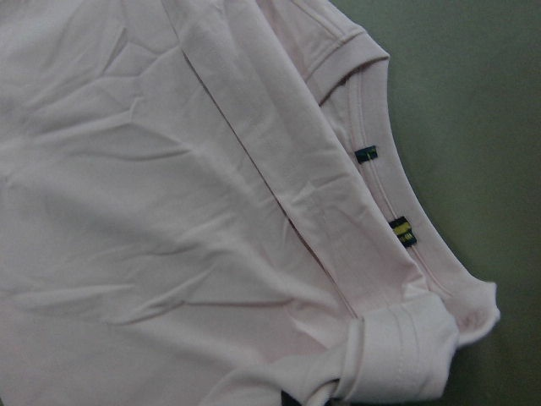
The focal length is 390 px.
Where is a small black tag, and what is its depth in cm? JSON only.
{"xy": [365, 154], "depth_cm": 22.9}
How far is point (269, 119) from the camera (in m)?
0.241
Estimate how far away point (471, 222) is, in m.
0.218
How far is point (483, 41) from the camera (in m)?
0.219
